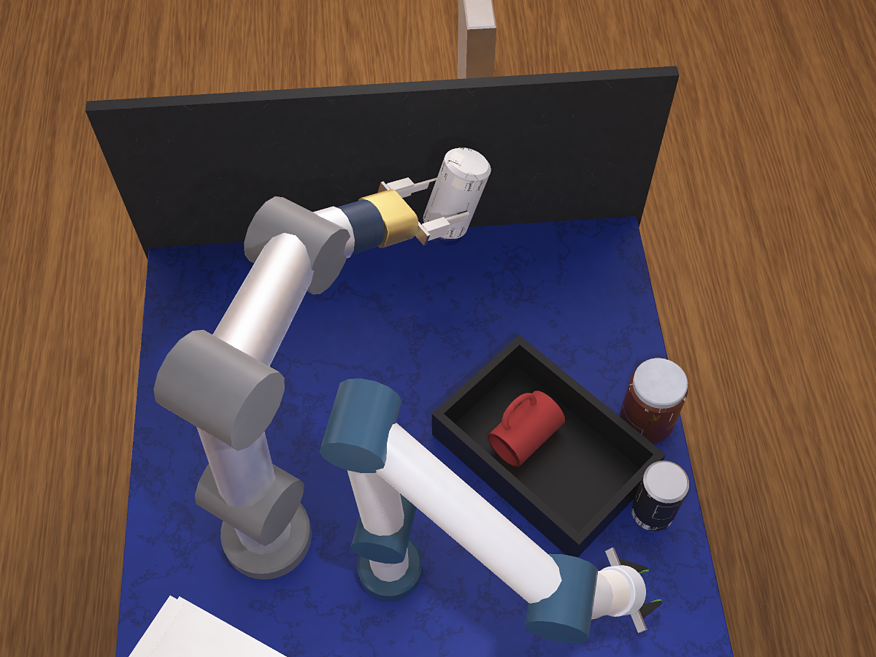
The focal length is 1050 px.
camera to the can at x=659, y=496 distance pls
1.50 m
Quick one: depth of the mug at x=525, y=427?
1.61 m
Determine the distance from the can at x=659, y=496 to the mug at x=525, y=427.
0.23 m
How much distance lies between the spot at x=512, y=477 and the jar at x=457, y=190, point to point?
0.44 m
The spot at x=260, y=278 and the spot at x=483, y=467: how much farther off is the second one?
0.27 m
